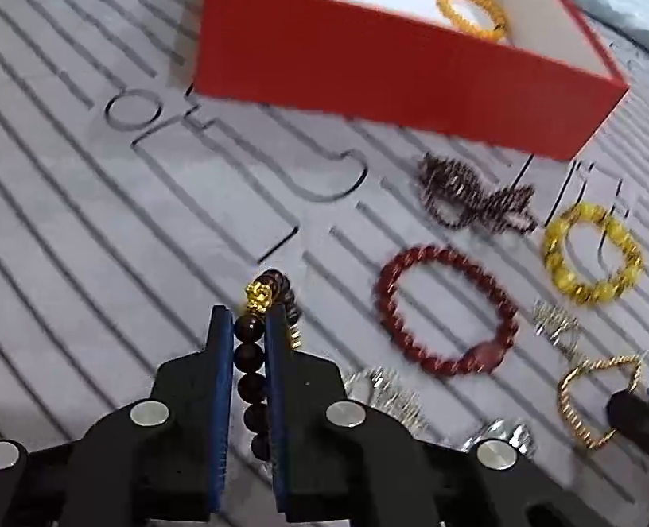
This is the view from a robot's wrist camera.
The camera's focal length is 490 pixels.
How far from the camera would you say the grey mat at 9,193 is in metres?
approx. 0.164 m
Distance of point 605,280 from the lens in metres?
approx. 0.241 m
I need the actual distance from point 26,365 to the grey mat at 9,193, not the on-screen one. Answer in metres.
approx. 0.072 m
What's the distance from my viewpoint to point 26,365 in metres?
approx. 0.142 m
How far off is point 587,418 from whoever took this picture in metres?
approx. 0.199 m
